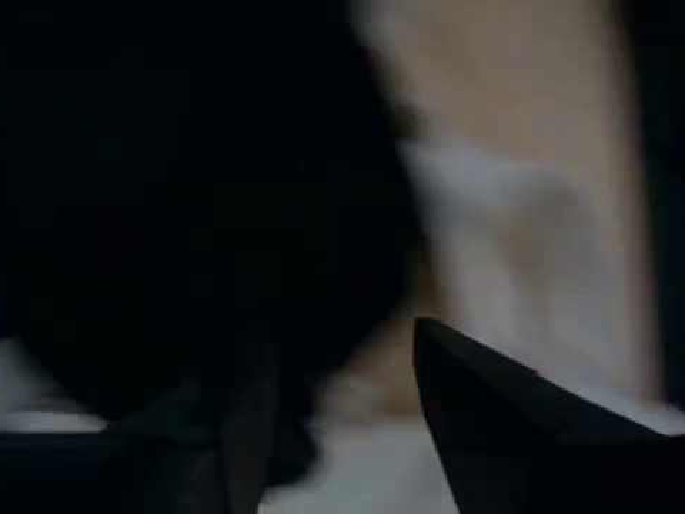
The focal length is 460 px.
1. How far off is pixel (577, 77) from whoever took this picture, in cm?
24 centimetres
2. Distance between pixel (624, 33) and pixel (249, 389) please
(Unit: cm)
27 centimetres
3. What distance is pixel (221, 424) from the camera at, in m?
0.06 metres
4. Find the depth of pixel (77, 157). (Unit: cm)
20 centimetres
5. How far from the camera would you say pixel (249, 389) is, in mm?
75 millimetres
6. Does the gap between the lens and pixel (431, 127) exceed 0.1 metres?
Yes
